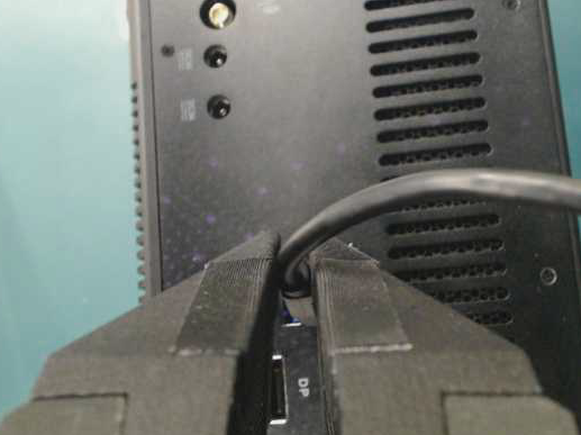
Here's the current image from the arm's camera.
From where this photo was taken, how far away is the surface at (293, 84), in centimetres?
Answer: About 19.9 centimetres.
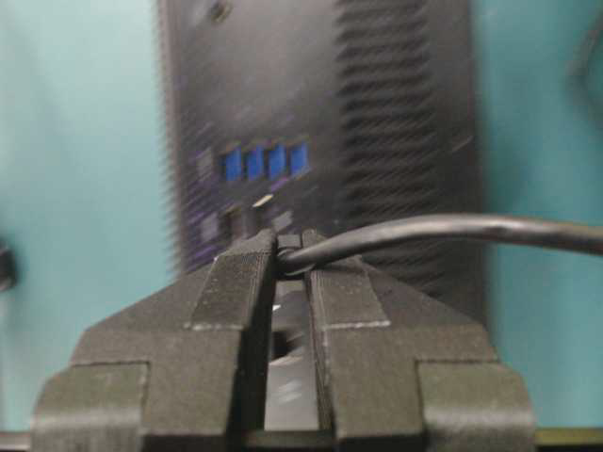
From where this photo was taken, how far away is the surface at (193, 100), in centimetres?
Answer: About 22.5 centimetres.
